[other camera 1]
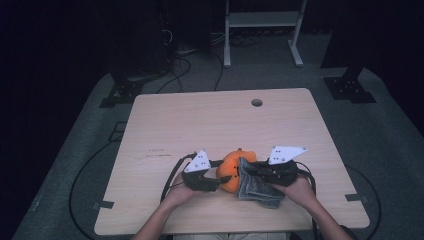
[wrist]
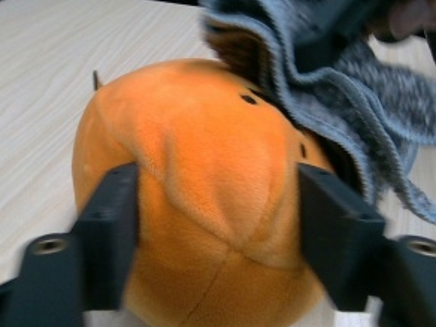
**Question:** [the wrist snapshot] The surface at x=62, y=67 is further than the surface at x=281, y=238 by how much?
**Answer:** 0.235 m.

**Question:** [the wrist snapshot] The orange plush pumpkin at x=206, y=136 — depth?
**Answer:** 0.109 m.

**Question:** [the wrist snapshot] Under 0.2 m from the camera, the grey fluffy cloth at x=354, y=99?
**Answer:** Yep.

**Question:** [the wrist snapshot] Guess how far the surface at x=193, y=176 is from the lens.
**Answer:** 0.088 m.

